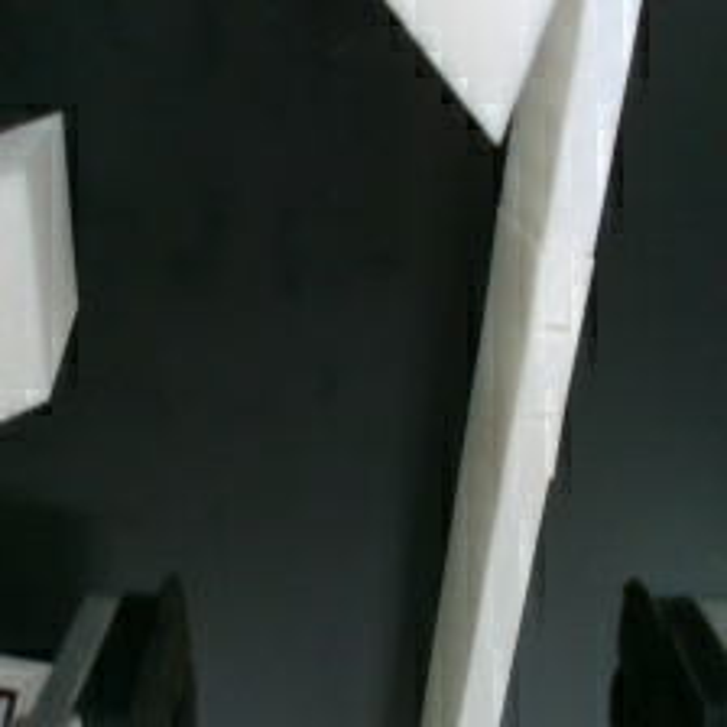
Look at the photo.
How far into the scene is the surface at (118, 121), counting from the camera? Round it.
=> about 16 cm
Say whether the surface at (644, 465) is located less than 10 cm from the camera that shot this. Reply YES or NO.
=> NO
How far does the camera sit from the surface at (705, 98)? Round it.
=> about 21 cm
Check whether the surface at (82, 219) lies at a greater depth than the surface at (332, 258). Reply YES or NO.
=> NO
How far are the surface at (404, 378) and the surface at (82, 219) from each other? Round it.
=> about 12 cm
